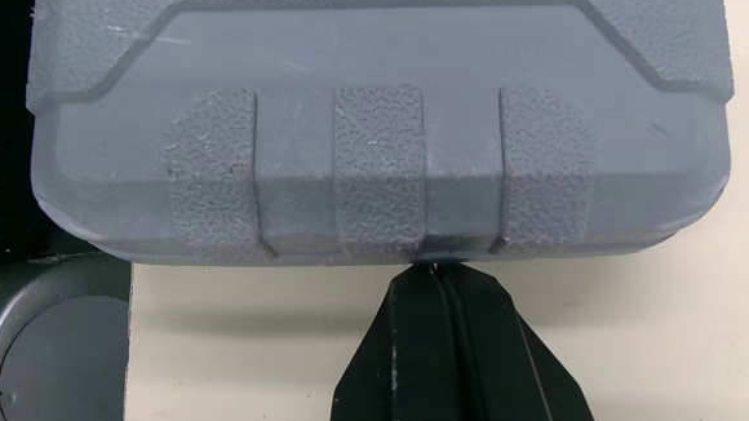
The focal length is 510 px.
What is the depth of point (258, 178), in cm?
6.9
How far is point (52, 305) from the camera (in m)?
0.182
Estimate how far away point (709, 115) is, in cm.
7.3
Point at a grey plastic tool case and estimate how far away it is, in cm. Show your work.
Location: (292, 93)
Edge pixels: (27, 93), (731, 93)
Apparent size = 731 - 27 = 704 px
True size ~ 10.3 cm
Depth = focal length * true size / apparent size = 510 * 10.3 / 704 = 7.5 cm
